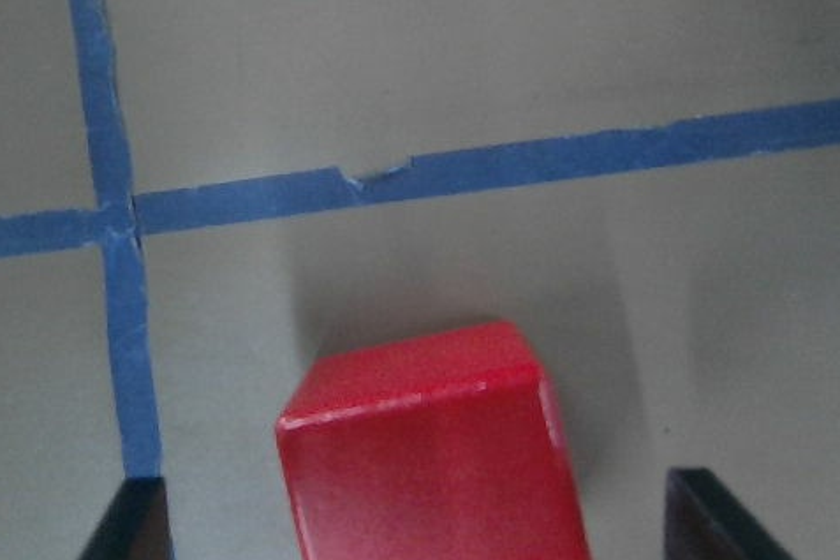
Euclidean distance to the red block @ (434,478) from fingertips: 0.9 inches
